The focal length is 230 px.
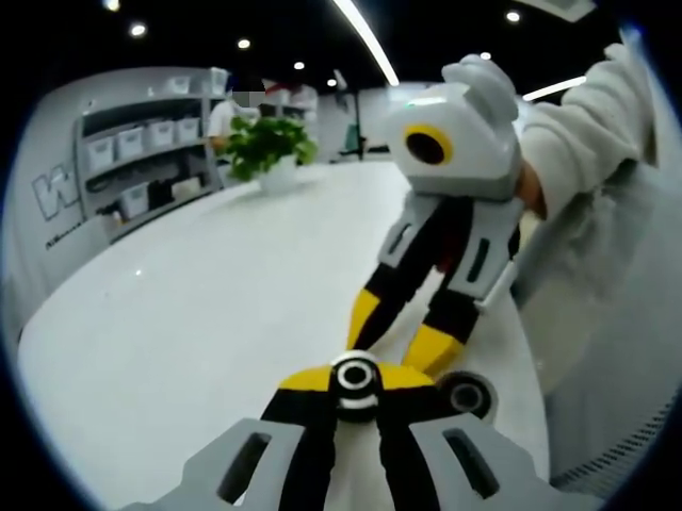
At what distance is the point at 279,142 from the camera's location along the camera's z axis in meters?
0.626

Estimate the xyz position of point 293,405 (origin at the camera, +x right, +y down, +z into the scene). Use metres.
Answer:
(-0.021, 0.054, 0.071)

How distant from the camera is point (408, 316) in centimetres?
19.0

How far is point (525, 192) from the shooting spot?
128mm

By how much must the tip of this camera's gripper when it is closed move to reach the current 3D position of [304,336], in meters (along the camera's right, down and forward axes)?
(-0.041, 0.004, 0.062)

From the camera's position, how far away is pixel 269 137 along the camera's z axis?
0.611 m

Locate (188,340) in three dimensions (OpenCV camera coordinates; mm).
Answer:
(-155, 76, 168)

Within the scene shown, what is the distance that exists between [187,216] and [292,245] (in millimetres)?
593

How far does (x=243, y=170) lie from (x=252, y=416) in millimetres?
751

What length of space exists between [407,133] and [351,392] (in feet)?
0.465

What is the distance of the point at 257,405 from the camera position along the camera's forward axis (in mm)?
120

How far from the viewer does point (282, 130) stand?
620mm

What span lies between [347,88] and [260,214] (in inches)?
74.67

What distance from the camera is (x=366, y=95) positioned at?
4256 mm

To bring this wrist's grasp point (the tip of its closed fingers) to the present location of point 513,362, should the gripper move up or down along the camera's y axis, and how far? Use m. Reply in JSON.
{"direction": "down", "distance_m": 0.019}

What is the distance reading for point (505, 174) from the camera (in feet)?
0.290

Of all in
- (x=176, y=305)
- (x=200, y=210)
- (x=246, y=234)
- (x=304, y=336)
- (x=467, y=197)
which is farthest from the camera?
(x=200, y=210)

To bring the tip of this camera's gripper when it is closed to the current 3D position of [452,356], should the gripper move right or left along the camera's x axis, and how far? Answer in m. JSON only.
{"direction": "right", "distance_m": 0.050}

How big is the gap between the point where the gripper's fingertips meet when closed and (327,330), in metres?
0.071

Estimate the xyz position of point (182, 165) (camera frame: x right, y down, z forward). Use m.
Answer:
(-2.013, -1.157, 2.005)

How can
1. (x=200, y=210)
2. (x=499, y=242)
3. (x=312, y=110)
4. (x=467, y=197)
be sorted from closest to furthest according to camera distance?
(x=499, y=242) → (x=467, y=197) → (x=200, y=210) → (x=312, y=110)

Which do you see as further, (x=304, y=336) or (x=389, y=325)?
(x=304, y=336)

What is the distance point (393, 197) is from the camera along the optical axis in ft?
1.853

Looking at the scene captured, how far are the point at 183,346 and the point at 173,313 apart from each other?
0.068m

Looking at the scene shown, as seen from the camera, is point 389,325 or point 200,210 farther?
point 200,210

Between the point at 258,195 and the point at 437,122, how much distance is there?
796 mm
